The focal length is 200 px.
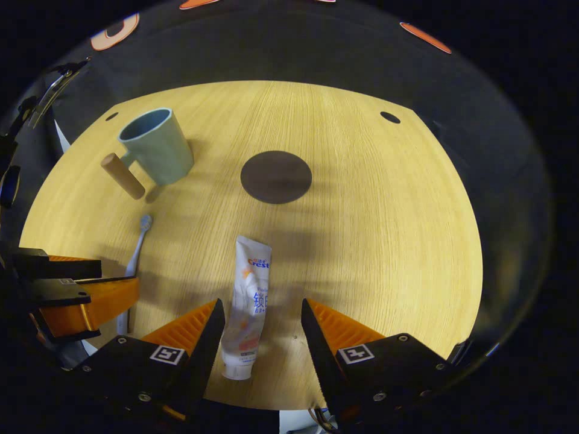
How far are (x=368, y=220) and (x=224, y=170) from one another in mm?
201

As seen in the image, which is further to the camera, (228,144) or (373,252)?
(228,144)

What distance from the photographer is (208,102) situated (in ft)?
1.15

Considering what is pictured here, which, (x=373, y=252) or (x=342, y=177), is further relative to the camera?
(x=342, y=177)

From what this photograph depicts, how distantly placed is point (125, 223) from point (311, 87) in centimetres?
56.4

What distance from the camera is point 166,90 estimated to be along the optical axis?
41.6cm

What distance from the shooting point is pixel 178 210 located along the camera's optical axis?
0.21 meters

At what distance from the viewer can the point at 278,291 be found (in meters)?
0.18

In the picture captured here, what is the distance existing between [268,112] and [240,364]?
1.413 feet

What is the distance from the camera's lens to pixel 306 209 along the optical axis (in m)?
0.23

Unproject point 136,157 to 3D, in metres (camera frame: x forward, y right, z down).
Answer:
(0.163, -0.172, -0.082)

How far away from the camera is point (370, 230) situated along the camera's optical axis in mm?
221

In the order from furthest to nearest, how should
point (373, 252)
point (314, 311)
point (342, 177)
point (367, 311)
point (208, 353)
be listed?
point (342, 177), point (373, 252), point (367, 311), point (314, 311), point (208, 353)

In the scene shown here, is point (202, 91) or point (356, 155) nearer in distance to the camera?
point (356, 155)

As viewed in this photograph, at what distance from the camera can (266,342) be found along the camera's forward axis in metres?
0.15

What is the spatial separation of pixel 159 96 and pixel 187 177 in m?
0.49

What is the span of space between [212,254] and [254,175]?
0.13 m

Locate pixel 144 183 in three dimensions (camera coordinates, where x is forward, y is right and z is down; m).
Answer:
(0.228, -0.215, -0.061)

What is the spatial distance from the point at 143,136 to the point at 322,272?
0.813 ft

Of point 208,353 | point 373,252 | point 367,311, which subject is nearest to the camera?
point 208,353

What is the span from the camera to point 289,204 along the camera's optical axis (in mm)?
229

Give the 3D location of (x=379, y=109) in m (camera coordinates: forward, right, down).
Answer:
(0.395, 0.249, -0.316)

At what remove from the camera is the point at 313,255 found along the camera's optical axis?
0.20 m
